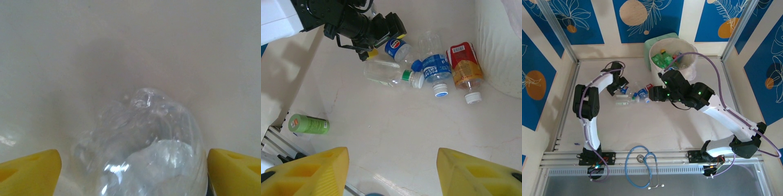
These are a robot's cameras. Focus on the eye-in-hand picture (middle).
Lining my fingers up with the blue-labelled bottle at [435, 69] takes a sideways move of 9.6 cm to the right.
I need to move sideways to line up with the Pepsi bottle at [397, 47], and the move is 1.4 cm to the right.
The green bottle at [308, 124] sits 41.9 cm from the gripper's fingertips.
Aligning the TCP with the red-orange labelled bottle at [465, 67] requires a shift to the right.
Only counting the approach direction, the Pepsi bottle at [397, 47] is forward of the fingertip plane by 36.8 cm.
